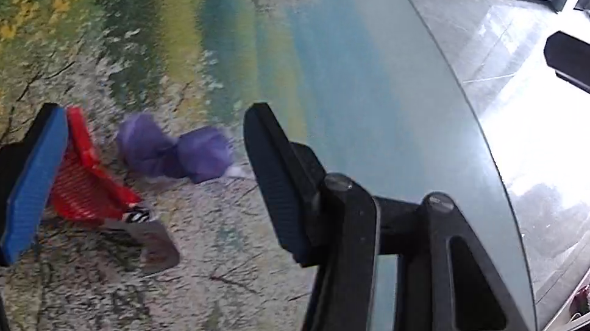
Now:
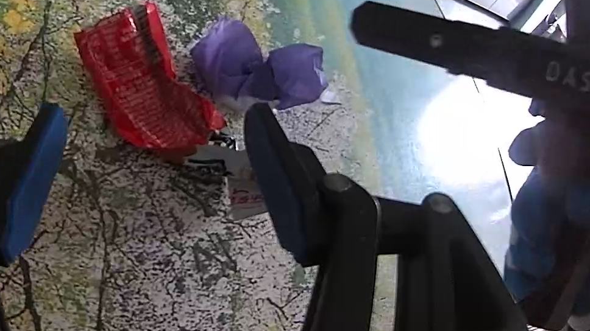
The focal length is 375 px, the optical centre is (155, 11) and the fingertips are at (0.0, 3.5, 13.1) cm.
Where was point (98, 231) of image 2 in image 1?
[38, 277]
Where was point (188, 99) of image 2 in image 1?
[107, 182]
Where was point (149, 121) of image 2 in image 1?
[79, 198]
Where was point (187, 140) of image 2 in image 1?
[108, 212]
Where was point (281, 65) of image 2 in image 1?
[184, 149]
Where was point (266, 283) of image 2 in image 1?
[177, 328]
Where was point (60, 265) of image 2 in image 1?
[10, 299]
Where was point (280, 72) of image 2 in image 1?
[184, 155]
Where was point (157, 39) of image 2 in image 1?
[79, 138]
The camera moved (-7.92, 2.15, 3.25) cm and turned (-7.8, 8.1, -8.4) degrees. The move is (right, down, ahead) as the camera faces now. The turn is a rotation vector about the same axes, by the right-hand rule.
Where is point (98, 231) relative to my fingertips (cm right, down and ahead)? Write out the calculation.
Match in image 1: (38, 277)
Lens distortion: too large to triangulate
Depth ~ 12.4 cm
Right of the camera ~ -2.2 cm
Down from the camera ~ 8.4 cm
From the fingertips = (right, down, depth) - fingertips = (-2.2, 8.4, 12.4) - (0.0, 3.5, 13.1) = (-2.2, 4.9, -0.7) cm
Between the fingers? no
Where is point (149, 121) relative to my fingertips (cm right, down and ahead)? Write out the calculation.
Match in image 1: (79, 198)
Lens distortion: too large to triangulate
Depth ~ 15.4 cm
Right of the camera ~ -0.3 cm
Down from the camera ~ 4.7 cm
From the fingertips = (right, down, depth) - fingertips = (-0.3, 4.7, 15.4) - (0.0, 3.5, 13.1) = (-0.3, 1.2, 2.3) cm
Between the fingers? no
